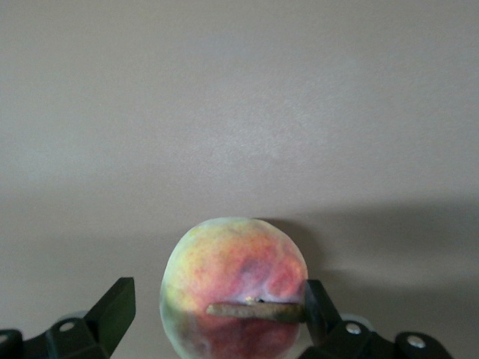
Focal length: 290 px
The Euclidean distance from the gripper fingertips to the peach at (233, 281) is 3.6cm.
